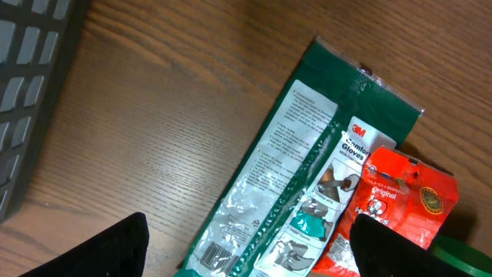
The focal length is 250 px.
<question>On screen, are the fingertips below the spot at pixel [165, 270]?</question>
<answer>No.</answer>
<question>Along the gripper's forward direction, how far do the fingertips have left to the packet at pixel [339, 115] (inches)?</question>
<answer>About 6.5 inches, forward only.</answer>
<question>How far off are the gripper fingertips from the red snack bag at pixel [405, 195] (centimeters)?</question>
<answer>22.3 centimeters.</answer>
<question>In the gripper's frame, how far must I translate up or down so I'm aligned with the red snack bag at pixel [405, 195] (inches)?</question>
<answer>Move 3.5 inches down.</answer>
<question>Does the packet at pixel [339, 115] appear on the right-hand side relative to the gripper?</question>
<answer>yes</answer>
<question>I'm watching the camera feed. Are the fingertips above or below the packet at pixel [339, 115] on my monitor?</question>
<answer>The fingertips appear below the packet at pixel [339, 115] in the photo.</answer>
